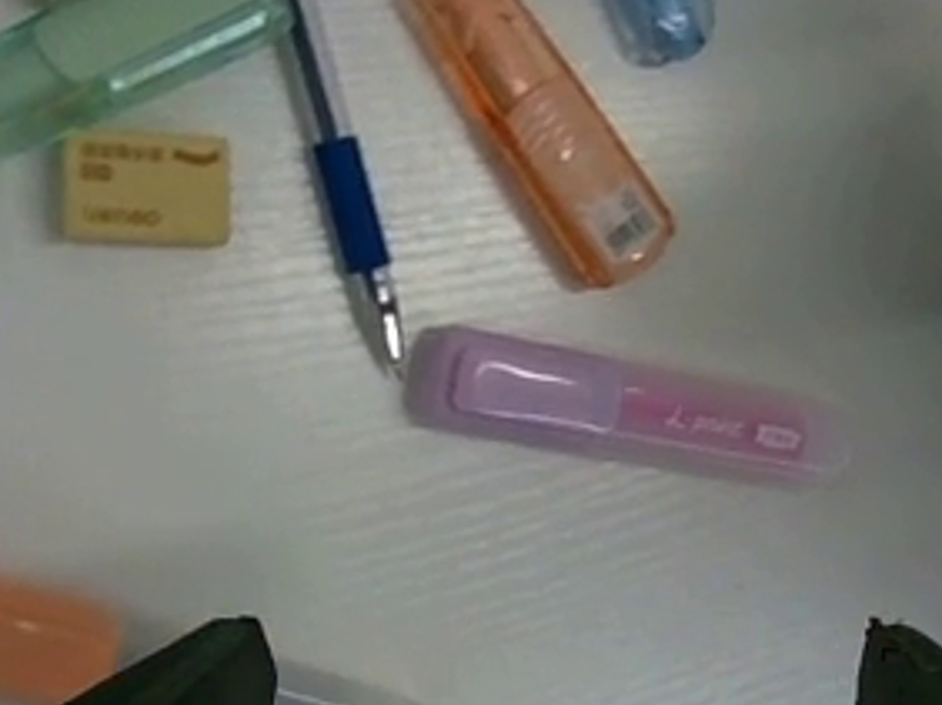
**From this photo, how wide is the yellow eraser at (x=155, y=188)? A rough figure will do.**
2 centimetres

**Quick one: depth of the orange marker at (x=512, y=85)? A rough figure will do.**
30 centimetres

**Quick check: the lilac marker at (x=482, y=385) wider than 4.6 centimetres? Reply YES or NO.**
NO

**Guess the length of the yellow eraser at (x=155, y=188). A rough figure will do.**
3 centimetres

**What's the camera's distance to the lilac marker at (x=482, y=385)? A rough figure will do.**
30 centimetres

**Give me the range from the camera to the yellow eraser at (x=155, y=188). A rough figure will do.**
27 centimetres

